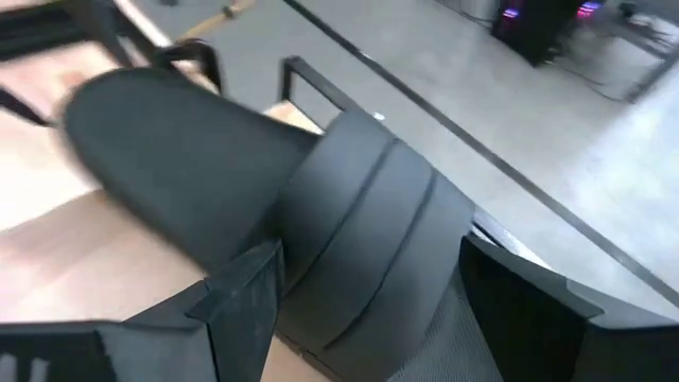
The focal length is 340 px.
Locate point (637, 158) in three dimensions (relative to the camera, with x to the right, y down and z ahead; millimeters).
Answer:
(1738, -199, 2038)

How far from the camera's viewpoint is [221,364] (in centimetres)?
6.1

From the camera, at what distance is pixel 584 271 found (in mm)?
1492

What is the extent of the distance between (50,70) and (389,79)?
1781 mm

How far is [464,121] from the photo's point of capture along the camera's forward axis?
1909 millimetres

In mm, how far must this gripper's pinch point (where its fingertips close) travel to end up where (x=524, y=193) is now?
1801

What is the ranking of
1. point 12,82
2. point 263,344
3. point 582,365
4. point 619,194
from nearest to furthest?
point 582,365
point 263,344
point 12,82
point 619,194

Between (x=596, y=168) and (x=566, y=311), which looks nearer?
(x=566, y=311)

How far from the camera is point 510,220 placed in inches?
61.92

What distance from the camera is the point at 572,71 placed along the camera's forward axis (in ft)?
7.999

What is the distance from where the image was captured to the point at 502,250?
9.3 centimetres

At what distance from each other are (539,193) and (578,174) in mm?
348

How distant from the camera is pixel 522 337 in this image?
0.252 feet

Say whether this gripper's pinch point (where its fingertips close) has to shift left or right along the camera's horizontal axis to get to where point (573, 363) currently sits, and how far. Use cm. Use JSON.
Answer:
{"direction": "right", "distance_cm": 3.1}

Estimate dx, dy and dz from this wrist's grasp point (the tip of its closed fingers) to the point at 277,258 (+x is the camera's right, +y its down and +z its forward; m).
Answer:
(-0.029, -0.001, -0.016)

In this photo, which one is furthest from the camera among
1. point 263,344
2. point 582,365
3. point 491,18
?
point 491,18

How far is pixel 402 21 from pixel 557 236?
5.618 ft

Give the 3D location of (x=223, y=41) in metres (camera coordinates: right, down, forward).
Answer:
(-0.668, -0.818, 1.870)

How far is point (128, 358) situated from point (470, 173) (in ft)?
5.830

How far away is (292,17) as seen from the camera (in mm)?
2140

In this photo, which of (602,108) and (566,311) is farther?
(602,108)

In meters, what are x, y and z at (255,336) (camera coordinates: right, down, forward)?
(-0.020, 0.033, 0.078)

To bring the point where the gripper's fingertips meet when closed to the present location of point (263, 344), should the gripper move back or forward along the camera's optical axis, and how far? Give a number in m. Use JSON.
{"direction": "back", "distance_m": 0.026}

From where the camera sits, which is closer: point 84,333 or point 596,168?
point 84,333

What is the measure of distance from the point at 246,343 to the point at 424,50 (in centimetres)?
242.7

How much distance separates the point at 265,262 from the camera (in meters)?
0.084
